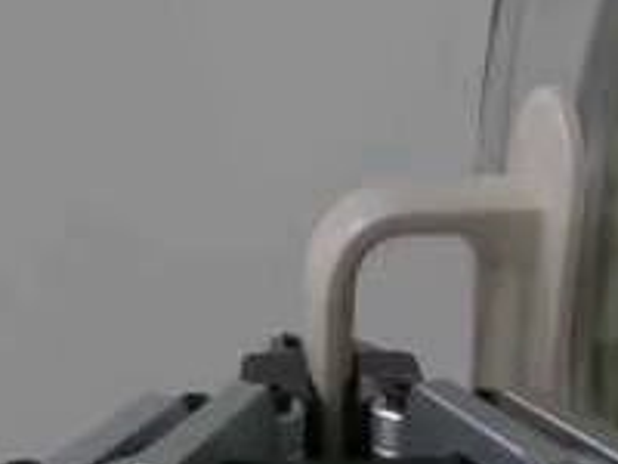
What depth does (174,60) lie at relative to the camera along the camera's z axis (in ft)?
1.52

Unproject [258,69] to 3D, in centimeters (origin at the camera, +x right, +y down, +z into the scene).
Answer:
(-2.4, -7.5, 46.5)

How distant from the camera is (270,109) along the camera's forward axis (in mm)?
468

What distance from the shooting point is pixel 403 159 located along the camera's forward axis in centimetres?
47.4

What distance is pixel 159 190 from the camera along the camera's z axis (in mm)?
470

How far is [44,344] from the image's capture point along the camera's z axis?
1.563 ft

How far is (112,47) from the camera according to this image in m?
0.46

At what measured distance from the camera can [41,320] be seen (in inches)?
18.70

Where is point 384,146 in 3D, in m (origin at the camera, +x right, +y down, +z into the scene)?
(0.034, -0.040, 0.473)

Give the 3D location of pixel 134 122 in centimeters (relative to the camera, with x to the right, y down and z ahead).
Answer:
(-8.1, -5.1, 46.6)

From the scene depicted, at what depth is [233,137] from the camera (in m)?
0.47

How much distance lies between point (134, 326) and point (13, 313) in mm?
56

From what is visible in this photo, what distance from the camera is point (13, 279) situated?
1.549 feet
